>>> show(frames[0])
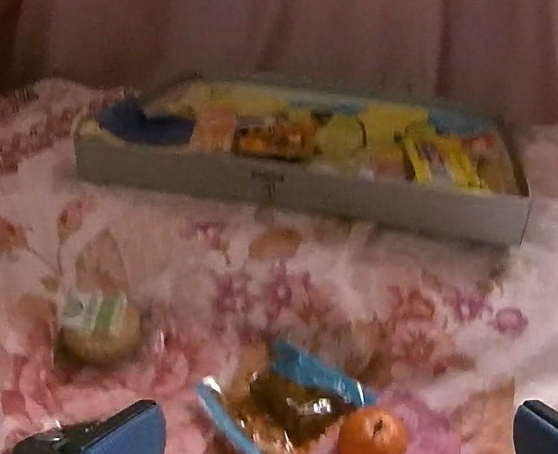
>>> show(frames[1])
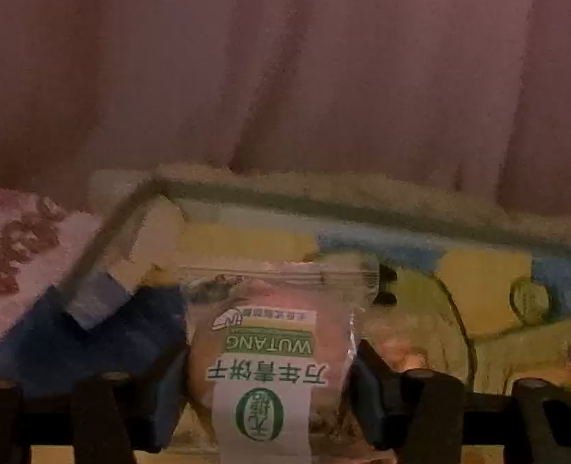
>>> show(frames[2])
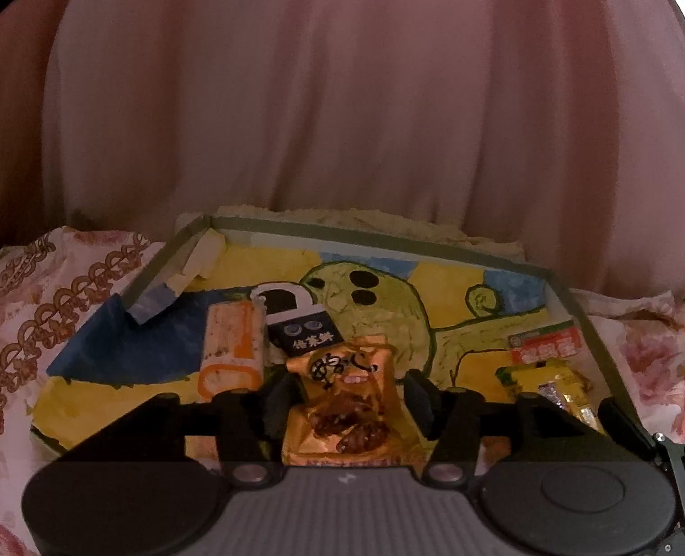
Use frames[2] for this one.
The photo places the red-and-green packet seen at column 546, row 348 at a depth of 22 cm.
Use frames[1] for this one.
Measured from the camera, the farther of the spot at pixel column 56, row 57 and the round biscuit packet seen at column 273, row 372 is the spot at pixel column 56, row 57.
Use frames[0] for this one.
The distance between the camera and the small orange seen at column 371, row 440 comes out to 25 cm.
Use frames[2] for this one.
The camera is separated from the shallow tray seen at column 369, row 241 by 31 cm.
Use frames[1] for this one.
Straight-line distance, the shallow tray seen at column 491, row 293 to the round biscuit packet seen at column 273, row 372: 24 cm.
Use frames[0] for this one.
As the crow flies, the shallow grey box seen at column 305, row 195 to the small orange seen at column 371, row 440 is 18 cm.
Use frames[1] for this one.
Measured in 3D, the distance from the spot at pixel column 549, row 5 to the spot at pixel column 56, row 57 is 43 cm.
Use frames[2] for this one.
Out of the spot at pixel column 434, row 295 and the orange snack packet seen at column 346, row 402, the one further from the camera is the spot at pixel column 434, row 295.
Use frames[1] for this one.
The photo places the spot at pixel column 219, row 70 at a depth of 43 cm.
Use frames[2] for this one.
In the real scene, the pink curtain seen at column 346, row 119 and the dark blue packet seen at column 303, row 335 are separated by 26 cm, point to point.
